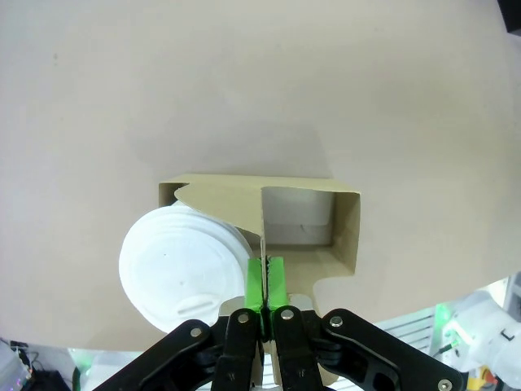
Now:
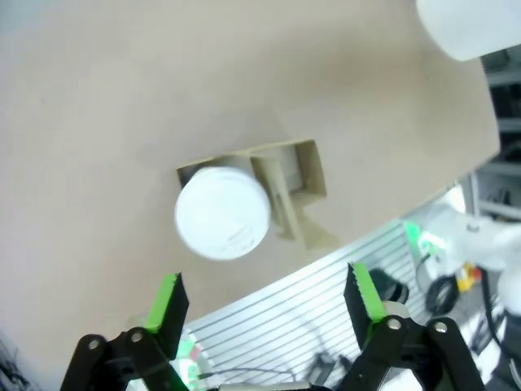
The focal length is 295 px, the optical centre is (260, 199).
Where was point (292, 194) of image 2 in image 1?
[311, 250]
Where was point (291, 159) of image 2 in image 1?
[325, 206]
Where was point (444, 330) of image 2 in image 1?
on the gripper
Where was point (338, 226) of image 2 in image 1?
[358, 301]
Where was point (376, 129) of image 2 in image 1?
[441, 194]
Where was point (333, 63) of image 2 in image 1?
[410, 98]
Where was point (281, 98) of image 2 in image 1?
[333, 124]
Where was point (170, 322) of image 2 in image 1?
on the gripper
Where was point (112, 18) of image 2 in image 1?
out of view
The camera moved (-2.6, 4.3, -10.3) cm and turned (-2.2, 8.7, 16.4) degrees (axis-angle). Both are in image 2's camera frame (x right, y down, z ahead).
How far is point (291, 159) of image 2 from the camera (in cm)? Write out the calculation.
Same point in image 1: (325, 206)
Lens distortion: small
Without the rotation = (325, 206) rotated by (2.2, -8.7, -16.4) degrees = (278, 183)
Parallax in y = 183 − 159 = 24 px
Pixels from centre = 183 − 199 = -16 px
Depth = (focal length × move down − pixels from centre × move ahead) ÷ parallax = (295 × 4.3 − (-16) × (-10.3)) ÷ 24 = (1268.5 − 164.8) ÷ 24 = 1103.7 ÷ 24 = 46.0 cm
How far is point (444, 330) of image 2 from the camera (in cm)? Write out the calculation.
Same point in image 1: it moves with the camera, so can't triangulate
Depth by eye ≈ 8.6 cm
